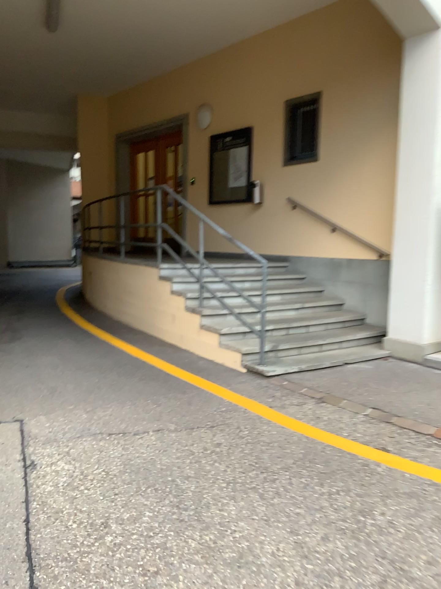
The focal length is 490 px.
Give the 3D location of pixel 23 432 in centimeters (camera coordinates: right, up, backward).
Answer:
(-123, -90, -305)

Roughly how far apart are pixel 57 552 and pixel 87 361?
263cm

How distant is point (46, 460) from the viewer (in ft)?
9.03

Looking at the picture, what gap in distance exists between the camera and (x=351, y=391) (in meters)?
4.08

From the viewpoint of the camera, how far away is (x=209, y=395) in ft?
12.8

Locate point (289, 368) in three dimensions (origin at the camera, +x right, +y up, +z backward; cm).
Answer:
(65, -74, -451)

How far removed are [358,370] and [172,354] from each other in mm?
1818

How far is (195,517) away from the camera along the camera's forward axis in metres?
2.31

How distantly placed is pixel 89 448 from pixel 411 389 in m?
2.70

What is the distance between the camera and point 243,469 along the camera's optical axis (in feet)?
9.12

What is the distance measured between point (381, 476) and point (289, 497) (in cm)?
59

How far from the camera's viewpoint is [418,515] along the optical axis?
2.39m

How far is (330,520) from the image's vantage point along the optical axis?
2328 mm

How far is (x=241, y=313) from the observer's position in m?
4.82

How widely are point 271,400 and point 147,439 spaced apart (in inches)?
45.9

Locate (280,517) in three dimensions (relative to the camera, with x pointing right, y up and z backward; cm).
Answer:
(29, -110, -234)

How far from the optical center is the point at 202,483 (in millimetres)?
2613
